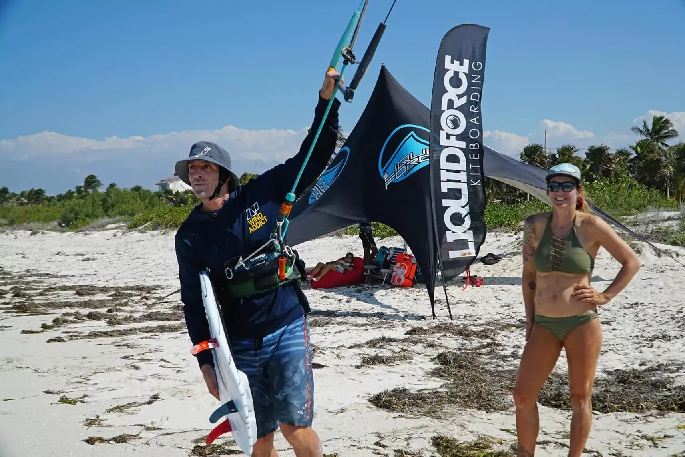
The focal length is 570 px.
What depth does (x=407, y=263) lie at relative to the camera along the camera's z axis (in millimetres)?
9172

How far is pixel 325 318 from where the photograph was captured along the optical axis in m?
7.47

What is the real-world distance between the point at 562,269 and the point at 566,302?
0.55 ft

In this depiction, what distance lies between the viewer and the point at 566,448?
338cm

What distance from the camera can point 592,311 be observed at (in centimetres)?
282

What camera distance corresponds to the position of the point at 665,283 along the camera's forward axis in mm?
7766

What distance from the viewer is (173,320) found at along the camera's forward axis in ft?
25.5

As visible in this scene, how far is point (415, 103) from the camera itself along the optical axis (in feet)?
29.3

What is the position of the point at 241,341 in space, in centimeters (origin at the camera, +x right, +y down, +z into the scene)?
(-45, 50, 255)

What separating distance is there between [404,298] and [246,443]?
250 inches

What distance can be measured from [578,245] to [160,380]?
11.9 feet

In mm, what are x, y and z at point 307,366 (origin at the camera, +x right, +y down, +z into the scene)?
(-155, 617, 2555)

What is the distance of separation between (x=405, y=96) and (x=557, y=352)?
6.60m

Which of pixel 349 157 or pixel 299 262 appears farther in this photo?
pixel 349 157

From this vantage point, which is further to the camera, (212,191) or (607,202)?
(607,202)

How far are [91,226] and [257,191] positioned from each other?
2603 centimetres

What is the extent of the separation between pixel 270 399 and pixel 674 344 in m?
4.55

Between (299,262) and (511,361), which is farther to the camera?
(511,361)

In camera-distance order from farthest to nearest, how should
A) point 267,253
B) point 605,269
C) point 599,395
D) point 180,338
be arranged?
point 605,269, point 180,338, point 599,395, point 267,253

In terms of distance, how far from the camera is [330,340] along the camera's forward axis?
20.9 feet

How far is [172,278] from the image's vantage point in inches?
482

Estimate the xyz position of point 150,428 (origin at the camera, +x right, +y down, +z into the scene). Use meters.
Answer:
(-1.29, 1.34, 3.82)

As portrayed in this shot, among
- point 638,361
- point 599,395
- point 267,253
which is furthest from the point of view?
point 638,361
